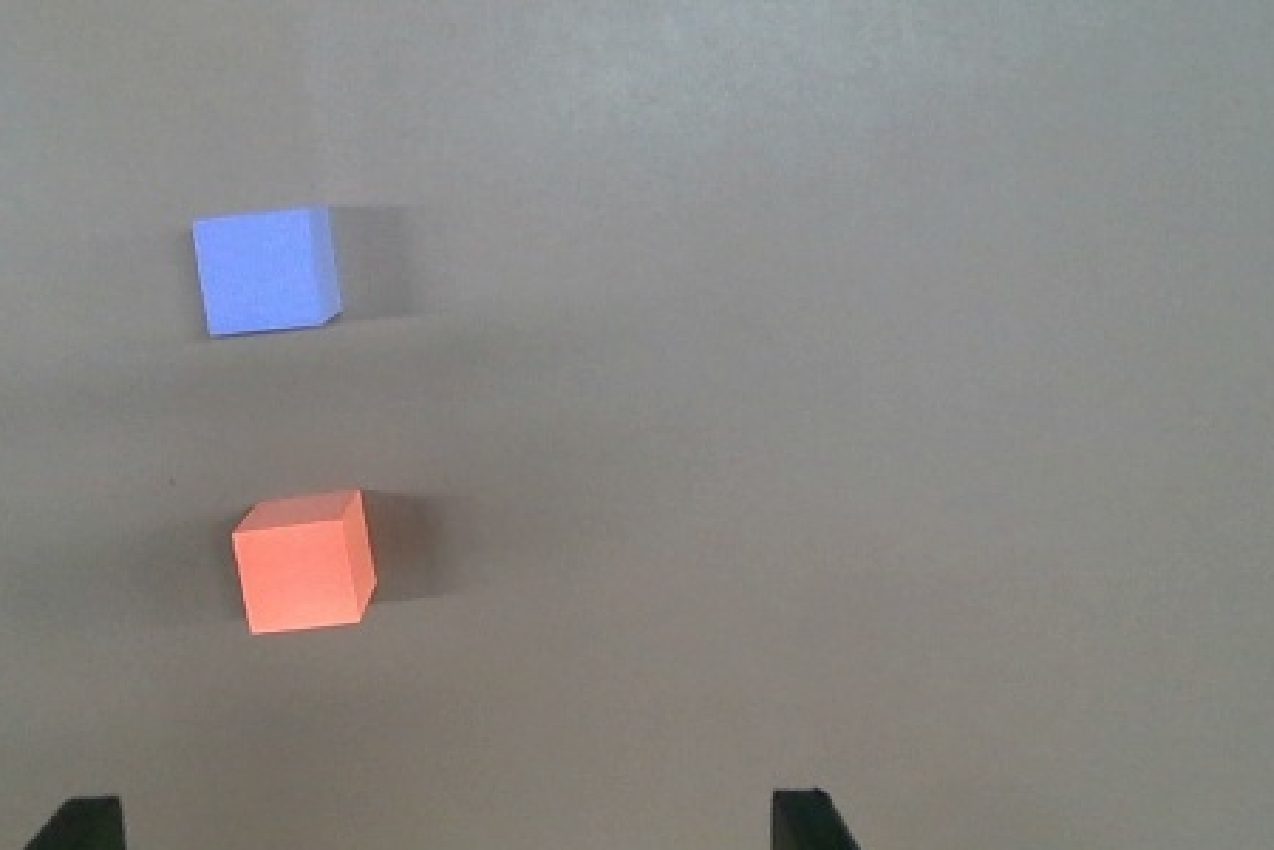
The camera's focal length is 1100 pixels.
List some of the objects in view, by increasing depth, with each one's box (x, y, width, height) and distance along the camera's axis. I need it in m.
- blue cube: [193, 207, 150, 130]; 0.557 m
- orange cube: [232, 490, 145, 145]; 0.594 m

